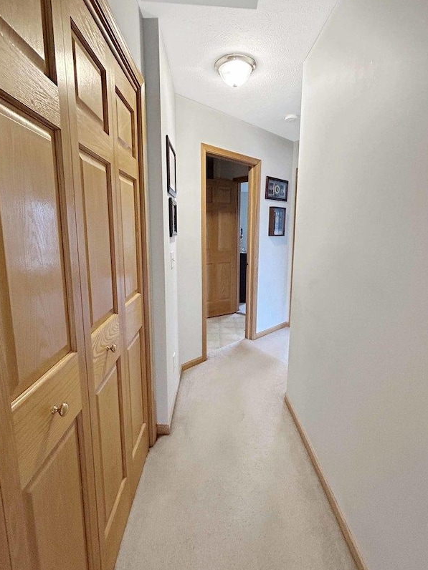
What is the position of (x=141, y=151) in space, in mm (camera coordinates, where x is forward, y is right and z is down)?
(1461, -369, -686)

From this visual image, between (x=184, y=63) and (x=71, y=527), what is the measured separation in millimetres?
2359

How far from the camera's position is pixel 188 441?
6.05 ft

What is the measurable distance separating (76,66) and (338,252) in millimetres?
1226

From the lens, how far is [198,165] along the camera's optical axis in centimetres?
252

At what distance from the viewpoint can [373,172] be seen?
107cm

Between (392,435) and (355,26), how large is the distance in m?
1.63

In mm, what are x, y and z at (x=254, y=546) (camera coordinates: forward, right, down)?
(1244, 175, 1110)

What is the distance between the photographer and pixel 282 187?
134 inches

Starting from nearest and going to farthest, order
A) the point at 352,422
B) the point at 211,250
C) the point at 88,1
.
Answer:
the point at 88,1, the point at 352,422, the point at 211,250

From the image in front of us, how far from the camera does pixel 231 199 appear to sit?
4048 millimetres

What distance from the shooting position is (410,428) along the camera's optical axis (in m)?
0.88

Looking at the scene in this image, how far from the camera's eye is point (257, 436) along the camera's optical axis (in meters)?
1.89

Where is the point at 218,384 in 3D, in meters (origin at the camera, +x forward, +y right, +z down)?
(2.48, 0.04, 0.85)

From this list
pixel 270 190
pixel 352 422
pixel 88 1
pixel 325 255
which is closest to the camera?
pixel 88 1

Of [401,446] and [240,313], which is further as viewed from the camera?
[240,313]

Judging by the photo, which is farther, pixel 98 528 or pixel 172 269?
pixel 172 269

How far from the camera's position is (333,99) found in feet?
4.57

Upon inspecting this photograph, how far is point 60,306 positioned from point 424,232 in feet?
3.37

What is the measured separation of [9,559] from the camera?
565mm

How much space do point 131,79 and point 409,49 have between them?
1099mm

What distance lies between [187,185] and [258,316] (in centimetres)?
175

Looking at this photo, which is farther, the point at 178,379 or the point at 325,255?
the point at 178,379
